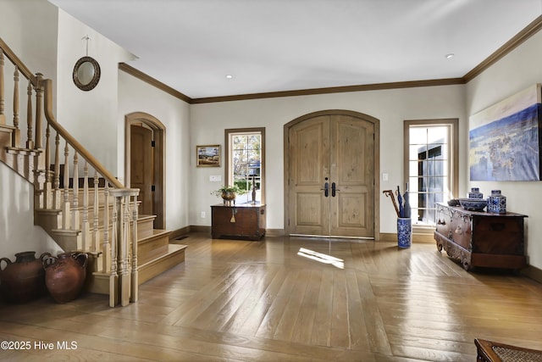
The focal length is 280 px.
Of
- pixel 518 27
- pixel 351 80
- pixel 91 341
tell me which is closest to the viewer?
pixel 91 341

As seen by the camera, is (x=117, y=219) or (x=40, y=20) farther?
(x=40, y=20)

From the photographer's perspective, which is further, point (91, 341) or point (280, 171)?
point (280, 171)

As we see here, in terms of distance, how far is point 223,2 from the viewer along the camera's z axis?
2.76 metres

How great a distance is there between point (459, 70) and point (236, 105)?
403 cm

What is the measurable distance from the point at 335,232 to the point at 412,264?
1.80 meters

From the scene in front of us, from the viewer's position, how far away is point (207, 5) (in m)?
2.81

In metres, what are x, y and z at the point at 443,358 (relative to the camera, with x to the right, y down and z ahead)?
(1.10, 1.13, 1.78)

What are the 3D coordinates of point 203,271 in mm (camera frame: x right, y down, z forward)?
(-839, 1129, 3486)

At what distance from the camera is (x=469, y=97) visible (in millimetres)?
4750

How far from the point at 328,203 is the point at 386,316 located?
321cm

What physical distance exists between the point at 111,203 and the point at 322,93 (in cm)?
410

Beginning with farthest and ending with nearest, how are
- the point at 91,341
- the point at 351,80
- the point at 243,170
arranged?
1. the point at 243,170
2. the point at 351,80
3. the point at 91,341

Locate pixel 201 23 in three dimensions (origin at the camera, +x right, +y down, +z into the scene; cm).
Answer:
(-78, -177, 314)

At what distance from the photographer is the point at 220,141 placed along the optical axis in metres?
6.01

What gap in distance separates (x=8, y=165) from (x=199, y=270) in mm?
2194

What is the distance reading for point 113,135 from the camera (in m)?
4.13

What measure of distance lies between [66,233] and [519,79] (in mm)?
5489

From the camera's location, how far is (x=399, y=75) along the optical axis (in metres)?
4.78

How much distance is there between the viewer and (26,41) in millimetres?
3264

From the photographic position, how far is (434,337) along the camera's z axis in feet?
6.62

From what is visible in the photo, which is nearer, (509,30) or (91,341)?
(91,341)

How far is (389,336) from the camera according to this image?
2.04m
